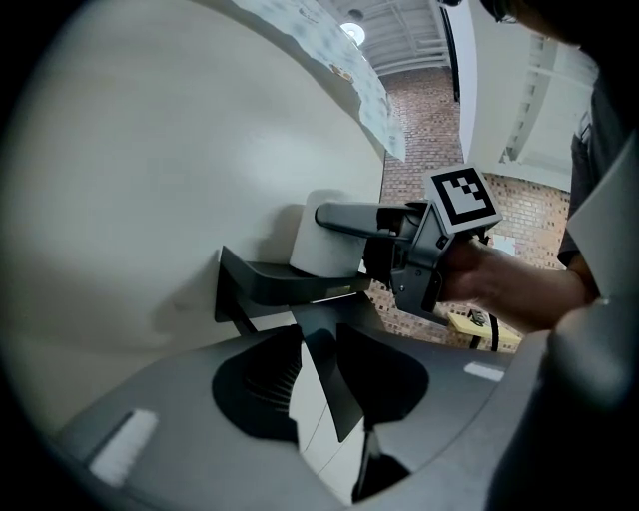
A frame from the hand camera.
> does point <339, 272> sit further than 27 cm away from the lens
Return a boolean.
False
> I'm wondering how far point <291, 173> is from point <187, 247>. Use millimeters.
I'd say 167 mm.
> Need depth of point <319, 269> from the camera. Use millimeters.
Depth: 163 mm.
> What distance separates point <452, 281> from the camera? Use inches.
Roughly 4.7 in from the viewpoint.
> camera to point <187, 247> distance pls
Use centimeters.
12.7 cm from the camera.
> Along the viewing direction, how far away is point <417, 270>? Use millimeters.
126 mm.
